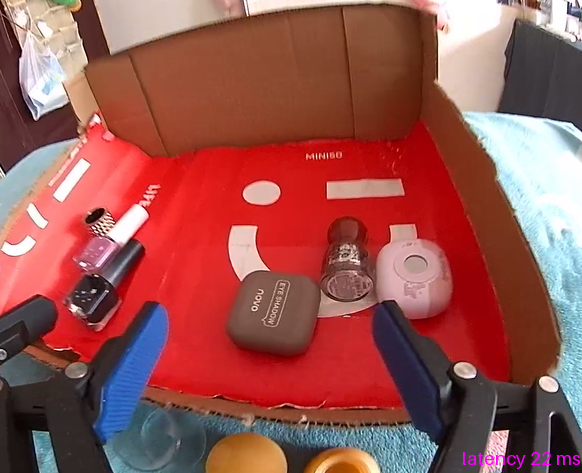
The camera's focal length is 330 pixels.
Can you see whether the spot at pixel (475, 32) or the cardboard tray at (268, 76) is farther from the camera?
The spot at pixel (475, 32)

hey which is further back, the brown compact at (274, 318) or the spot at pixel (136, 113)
The spot at pixel (136, 113)

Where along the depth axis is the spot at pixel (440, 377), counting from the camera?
Around 0.070 meters

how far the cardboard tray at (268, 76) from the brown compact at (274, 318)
Around 0.219 meters

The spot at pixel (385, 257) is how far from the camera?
Around 0.183 meters

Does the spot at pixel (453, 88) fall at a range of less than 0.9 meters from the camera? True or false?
False

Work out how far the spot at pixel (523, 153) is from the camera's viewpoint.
Around 0.280 meters

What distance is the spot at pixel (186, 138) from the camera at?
Around 0.330 meters

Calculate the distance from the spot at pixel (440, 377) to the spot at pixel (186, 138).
Around 0.334 meters

